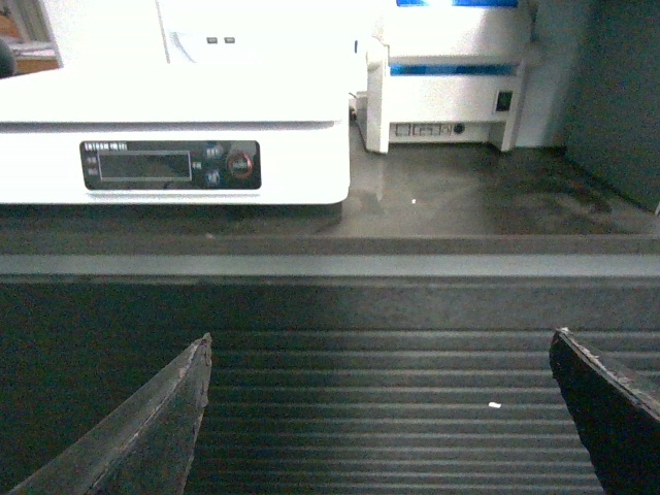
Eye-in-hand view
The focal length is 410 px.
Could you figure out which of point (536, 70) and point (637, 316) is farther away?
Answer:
point (536, 70)
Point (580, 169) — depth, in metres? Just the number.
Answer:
0.436
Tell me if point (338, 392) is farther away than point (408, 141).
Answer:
no
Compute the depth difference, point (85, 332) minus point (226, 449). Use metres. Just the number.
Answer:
-0.070
